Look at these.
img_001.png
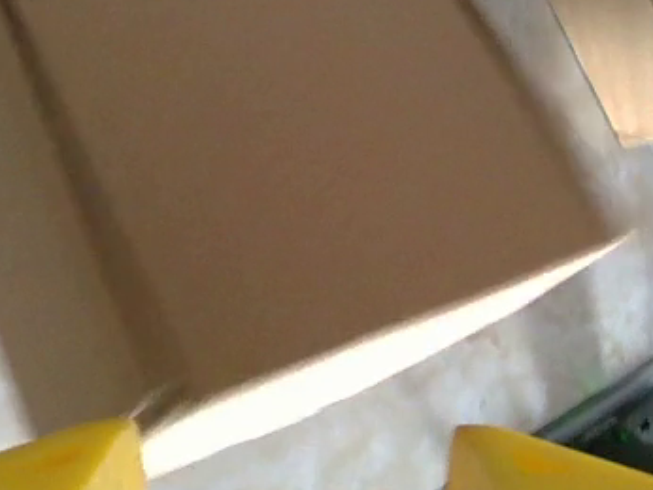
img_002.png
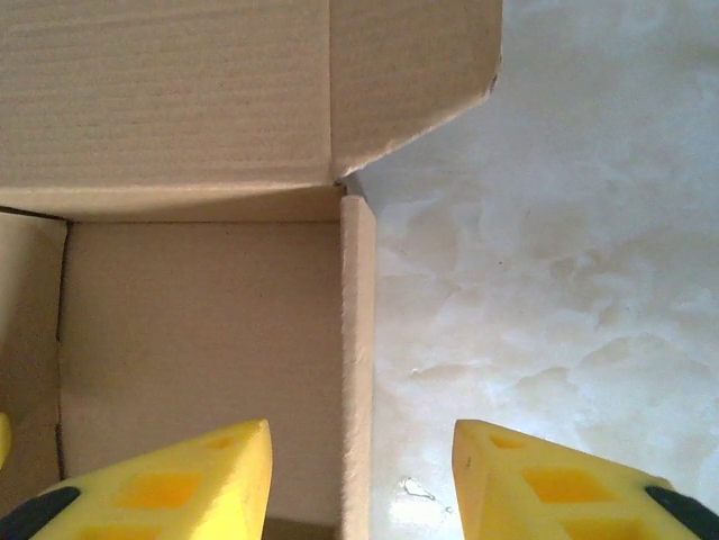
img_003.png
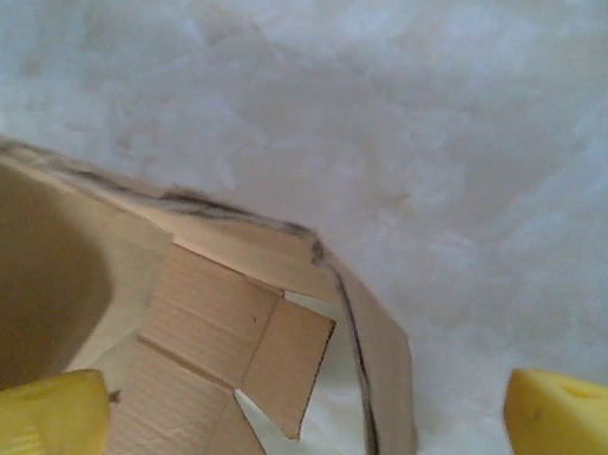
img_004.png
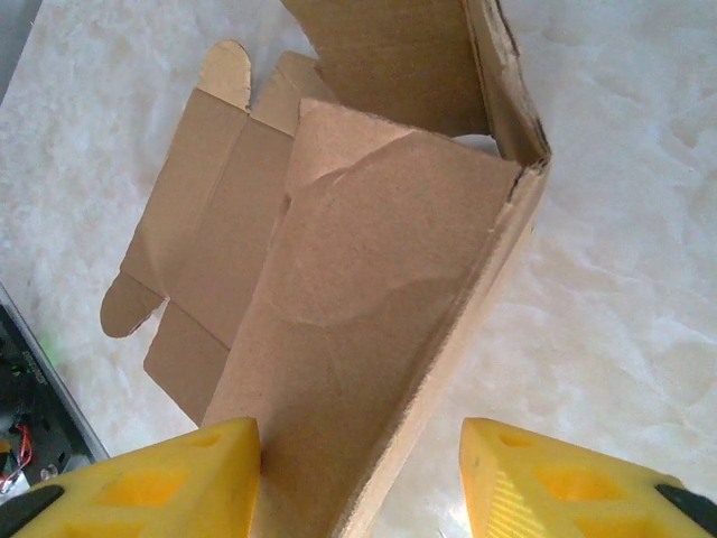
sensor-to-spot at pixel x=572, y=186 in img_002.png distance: 16cm
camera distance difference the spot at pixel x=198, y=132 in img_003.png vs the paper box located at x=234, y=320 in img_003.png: 3cm
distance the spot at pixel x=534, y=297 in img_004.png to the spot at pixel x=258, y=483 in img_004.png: 16cm
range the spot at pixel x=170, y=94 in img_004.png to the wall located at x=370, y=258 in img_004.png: 33cm
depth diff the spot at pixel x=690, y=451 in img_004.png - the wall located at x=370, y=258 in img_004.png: 9cm
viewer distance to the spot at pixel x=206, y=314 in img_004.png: 30cm
